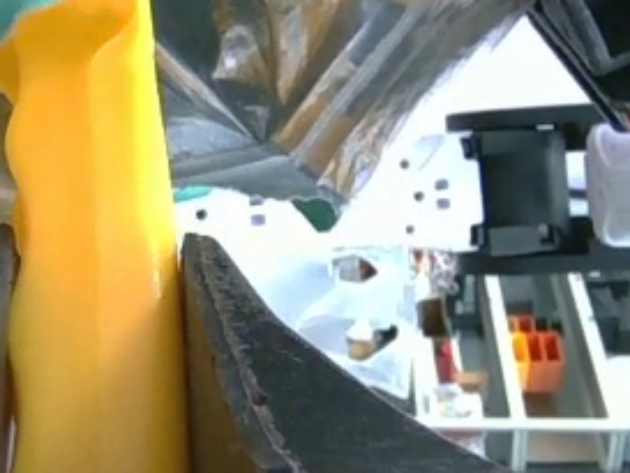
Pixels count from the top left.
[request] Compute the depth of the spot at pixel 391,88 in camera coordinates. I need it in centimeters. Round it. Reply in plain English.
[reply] In this image, the depth of the spot at pixel 391,88 is roughly 22 centimeters.
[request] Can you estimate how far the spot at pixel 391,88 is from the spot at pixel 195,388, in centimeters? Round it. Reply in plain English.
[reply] Going straight from the spot at pixel 195,388 to the spot at pixel 391,88 covers 12 centimeters.
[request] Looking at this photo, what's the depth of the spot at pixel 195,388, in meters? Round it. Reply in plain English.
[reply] From where the picture was taken, the spot at pixel 195,388 is about 0.11 meters away.
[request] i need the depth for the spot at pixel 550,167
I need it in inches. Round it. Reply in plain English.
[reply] The camera sees the spot at pixel 550,167 at a depth of 22 inches.
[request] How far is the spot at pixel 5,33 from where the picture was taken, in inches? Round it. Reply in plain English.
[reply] The depth of the spot at pixel 5,33 is 5 inches.
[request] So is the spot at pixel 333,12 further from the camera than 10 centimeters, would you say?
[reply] yes
